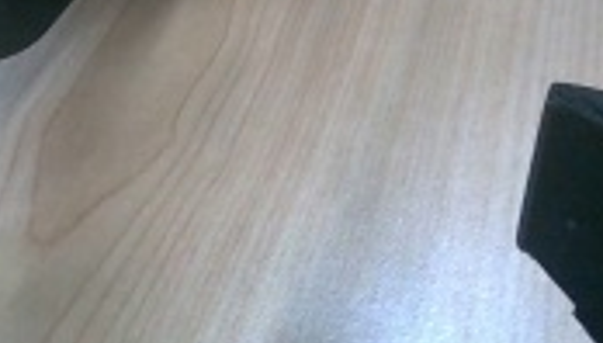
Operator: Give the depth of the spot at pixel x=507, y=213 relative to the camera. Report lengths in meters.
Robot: The spot at pixel x=507, y=213 sits about 0.152 m away.
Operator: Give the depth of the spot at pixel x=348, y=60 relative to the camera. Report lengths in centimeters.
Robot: That's 16.4 cm.
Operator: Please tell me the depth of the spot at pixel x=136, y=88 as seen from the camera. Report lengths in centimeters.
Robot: Looks like 14.5 cm.
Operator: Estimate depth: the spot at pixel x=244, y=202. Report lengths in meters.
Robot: It's 0.138 m away.
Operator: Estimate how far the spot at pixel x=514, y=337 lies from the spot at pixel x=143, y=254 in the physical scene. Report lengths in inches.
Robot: That's roughly 2.5 in.
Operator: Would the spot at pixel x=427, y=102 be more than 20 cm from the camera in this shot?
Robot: no
